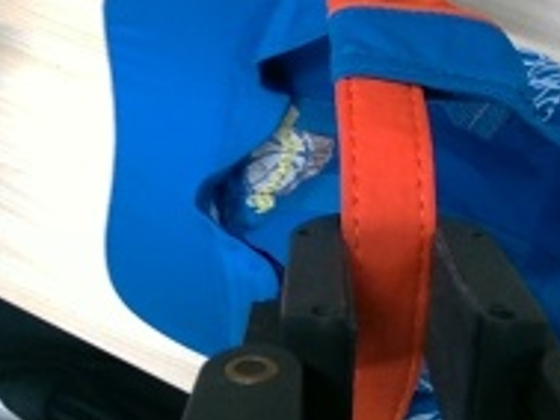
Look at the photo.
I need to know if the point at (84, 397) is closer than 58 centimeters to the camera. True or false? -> true
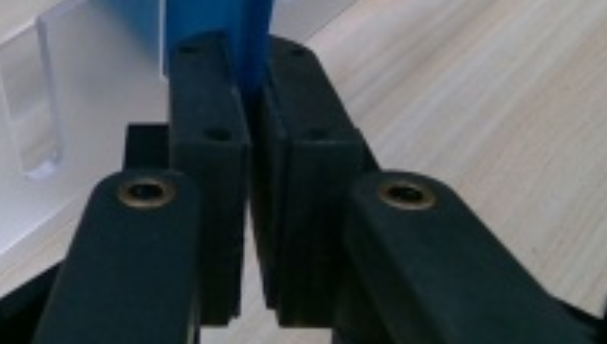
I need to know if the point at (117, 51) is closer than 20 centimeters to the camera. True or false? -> true
